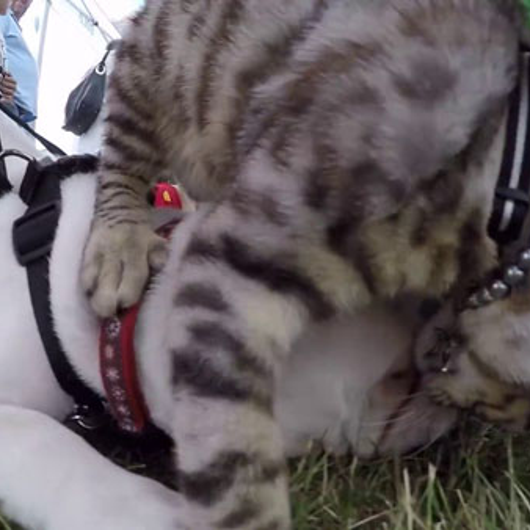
1. I need to know: is the spot at [326, 207] over 1 metre from the camera? (Y/N)
N
2. How far back from the lens is the harness buckle at pixel [35, 232], in m?
The harness buckle at pixel [35, 232] has a depth from the camera of 0.742 metres.
3. Find the depth of the spot at [162, 91]. In m, please.
The spot at [162, 91] has a depth from the camera of 0.755 metres.
4. camera to the spot at [304, 359] distance pls
In m, please.
Judging by eye, the spot at [304, 359] is 0.644 metres from the camera.
